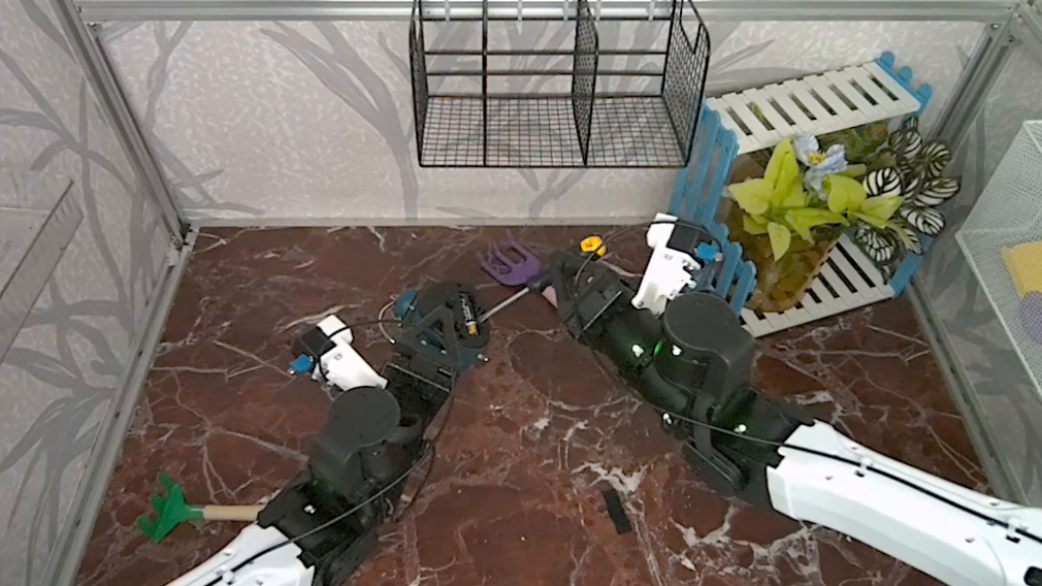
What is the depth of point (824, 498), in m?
0.543
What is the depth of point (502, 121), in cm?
110.0
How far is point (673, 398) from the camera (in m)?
0.627
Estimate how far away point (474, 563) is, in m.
0.886
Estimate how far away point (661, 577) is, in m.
0.873
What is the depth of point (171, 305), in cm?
114.6
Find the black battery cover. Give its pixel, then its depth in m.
(616, 512), 0.931 m
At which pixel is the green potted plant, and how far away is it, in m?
(876, 190), 0.899 m
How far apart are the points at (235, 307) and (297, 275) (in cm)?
10.2
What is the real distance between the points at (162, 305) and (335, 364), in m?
0.597
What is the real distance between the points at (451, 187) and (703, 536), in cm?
64.6
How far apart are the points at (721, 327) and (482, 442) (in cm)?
48.5
